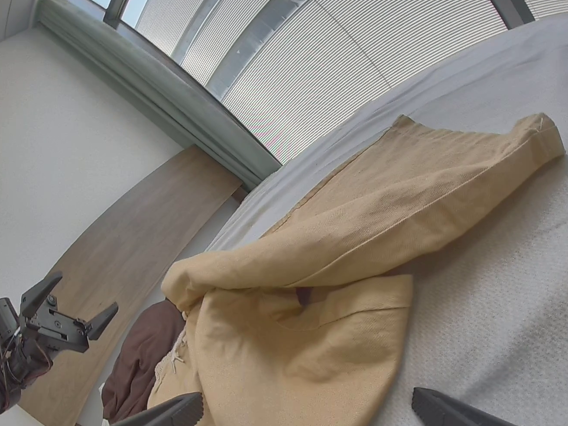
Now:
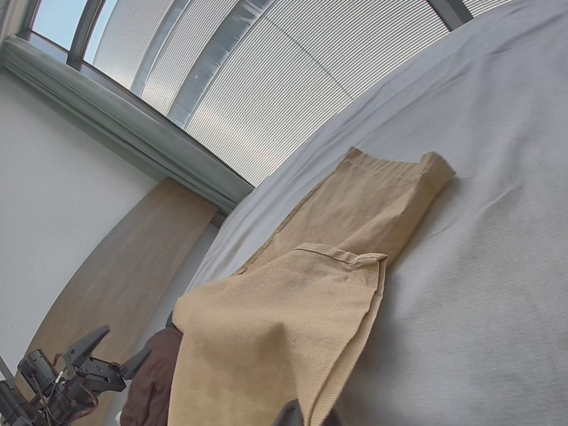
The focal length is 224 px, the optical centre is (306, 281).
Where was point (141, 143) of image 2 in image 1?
[170, 107]
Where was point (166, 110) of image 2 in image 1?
[204, 81]
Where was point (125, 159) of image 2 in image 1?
[153, 122]
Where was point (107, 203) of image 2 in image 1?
[129, 164]
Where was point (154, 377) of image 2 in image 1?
[139, 354]
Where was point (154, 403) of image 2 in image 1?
[136, 382]
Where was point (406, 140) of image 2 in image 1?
[474, 112]
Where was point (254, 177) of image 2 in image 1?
[284, 157]
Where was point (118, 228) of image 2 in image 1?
[136, 191]
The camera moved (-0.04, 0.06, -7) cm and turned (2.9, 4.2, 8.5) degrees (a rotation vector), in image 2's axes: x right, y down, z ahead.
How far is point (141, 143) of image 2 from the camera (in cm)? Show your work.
Match in image 1: (170, 107)
Lens distortion: too large to triangulate
Estimated depth ≈ 96.5 cm
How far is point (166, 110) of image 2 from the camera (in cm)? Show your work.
Match in image 1: (204, 81)
Lens distortion: too large to triangulate
Estimated depth ≈ 101.2 cm
